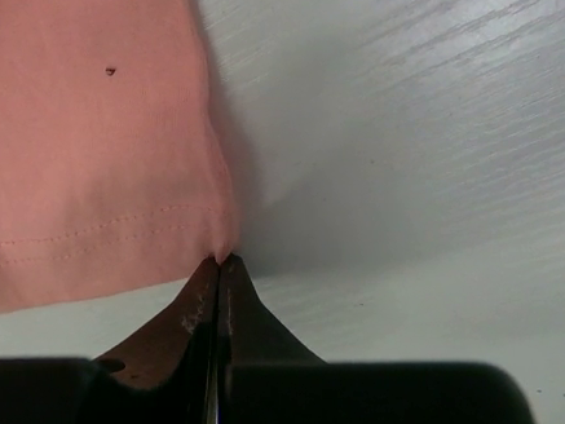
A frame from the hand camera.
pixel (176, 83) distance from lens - 11.6 cm
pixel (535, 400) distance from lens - 16.6 cm
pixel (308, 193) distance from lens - 13.1 cm
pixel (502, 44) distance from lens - 11.1 cm
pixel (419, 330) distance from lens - 15.4 cm
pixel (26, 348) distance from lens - 16.8 cm
